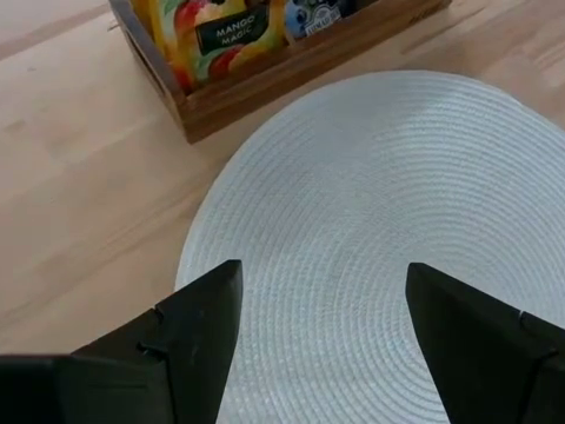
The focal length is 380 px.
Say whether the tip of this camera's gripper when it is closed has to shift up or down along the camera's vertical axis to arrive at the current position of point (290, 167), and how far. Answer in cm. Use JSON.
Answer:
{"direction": "up", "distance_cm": 5.1}

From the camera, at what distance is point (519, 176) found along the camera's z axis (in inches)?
11.22

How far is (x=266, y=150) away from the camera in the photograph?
0.875 feet

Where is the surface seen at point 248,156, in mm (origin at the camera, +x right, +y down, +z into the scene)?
(-23, -38, 265)

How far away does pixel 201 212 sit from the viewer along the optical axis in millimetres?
255

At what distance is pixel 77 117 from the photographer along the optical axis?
0.26 m

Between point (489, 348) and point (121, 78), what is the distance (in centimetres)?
27.5

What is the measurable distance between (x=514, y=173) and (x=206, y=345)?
11.47 inches

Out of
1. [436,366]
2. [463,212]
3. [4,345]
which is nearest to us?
[436,366]

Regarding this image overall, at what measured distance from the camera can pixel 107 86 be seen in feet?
0.87

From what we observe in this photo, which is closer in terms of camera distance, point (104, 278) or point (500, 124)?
point (104, 278)

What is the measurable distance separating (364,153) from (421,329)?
0.19 meters

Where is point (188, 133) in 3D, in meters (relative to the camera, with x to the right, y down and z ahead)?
(-0.061, -0.051, 0.251)

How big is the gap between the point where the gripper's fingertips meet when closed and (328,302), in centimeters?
15.1

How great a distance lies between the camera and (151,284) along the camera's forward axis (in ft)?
0.80

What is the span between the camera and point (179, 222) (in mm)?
254

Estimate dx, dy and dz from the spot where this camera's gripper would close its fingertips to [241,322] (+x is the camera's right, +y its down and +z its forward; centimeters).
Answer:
(-4.1, 5.1, 13.7)

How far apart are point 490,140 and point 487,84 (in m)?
0.05

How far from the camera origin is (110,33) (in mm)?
272

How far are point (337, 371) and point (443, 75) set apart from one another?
0.23m

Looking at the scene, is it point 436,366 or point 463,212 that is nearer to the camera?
point 436,366

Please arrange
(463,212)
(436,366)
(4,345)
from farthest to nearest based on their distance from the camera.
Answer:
(463,212) > (4,345) > (436,366)

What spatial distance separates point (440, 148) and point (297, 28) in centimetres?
13.5

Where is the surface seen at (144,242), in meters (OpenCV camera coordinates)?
(-0.089, 0.019, 0.249)

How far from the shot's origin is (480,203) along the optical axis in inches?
10.92

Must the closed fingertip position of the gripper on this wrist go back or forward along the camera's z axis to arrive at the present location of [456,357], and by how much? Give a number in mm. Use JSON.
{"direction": "back", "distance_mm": 29}
